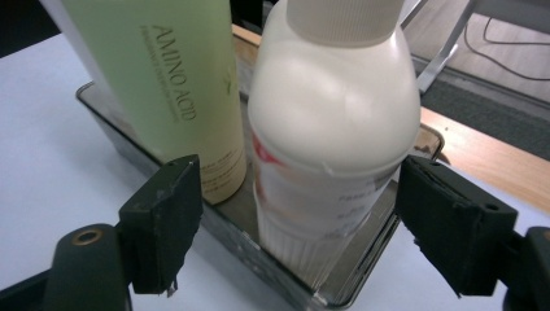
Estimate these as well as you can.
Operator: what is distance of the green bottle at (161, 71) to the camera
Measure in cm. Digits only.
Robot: 13.7
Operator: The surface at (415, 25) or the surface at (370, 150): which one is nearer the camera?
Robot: surface at (370, 150)
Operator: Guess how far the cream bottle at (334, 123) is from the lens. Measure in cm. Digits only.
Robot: 7.6
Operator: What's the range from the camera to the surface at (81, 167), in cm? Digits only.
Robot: 28.1
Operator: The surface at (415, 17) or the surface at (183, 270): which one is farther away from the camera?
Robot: surface at (415, 17)
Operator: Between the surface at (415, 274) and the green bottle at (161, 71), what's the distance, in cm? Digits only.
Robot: 23.2
